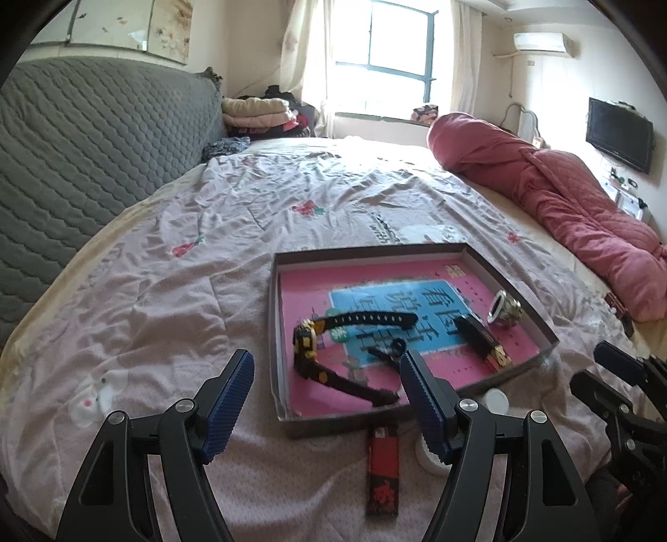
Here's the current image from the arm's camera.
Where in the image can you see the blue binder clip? Not found.
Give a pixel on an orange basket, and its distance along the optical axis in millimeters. Can't see any orange basket.
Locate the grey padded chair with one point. Not in frame.
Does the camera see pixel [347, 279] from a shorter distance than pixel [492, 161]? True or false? True.
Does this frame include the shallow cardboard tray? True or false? True.
